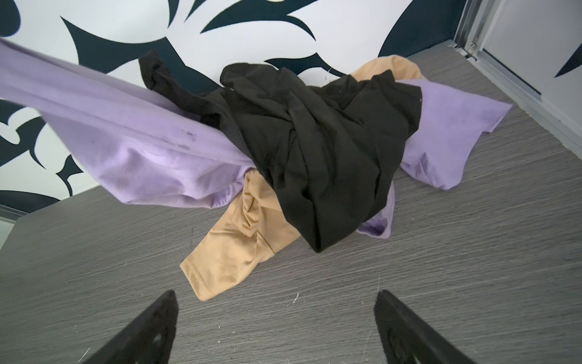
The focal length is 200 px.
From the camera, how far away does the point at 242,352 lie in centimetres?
23.8

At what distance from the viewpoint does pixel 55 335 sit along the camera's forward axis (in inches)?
13.51

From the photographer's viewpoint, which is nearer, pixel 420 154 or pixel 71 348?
pixel 420 154

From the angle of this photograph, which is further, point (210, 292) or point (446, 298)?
point (210, 292)

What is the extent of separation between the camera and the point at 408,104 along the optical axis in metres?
0.234

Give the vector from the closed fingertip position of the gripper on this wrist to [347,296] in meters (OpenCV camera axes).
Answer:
(0.078, 0.068, 0.134)

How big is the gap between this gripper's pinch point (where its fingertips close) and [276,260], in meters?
0.185

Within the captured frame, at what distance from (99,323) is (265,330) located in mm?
288

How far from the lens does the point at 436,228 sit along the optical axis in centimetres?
23.0

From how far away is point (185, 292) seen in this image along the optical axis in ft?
0.980

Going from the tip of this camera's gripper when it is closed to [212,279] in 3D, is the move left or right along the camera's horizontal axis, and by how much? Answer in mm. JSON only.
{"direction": "left", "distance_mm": 90}

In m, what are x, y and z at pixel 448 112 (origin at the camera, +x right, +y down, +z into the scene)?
(0.226, -0.088, 0.269)

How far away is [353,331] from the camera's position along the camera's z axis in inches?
8.35

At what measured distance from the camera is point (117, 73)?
0.359 meters

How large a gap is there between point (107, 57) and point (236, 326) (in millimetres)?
438

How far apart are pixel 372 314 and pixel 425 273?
0.069 m

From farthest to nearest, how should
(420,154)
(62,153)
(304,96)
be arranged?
(62,153)
(420,154)
(304,96)

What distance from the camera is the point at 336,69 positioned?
39.4 centimetres

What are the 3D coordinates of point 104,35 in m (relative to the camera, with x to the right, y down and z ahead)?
(-0.268, -0.215, 0.314)

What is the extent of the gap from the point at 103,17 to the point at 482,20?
0.590 m

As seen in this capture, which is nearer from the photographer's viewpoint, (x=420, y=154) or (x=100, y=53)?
(x=420, y=154)

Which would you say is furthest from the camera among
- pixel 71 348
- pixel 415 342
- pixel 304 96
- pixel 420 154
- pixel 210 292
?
pixel 71 348

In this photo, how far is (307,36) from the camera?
347 mm

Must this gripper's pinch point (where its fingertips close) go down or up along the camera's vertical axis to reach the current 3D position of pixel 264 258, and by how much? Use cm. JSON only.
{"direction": "down", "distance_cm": 4.2}

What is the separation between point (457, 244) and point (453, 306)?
5.9cm

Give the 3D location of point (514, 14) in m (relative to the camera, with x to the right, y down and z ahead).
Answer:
(0.351, -0.236, 0.305)

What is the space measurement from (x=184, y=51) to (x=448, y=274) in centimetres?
46.7
